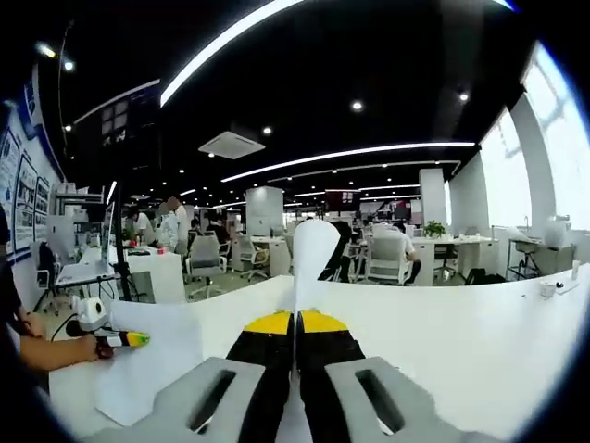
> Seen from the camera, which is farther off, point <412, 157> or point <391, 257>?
point <412, 157>
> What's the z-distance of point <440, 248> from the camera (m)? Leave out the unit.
2.91
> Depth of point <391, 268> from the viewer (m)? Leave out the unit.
2.05
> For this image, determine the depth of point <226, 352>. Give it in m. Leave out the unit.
0.37
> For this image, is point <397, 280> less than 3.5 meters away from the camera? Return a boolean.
True
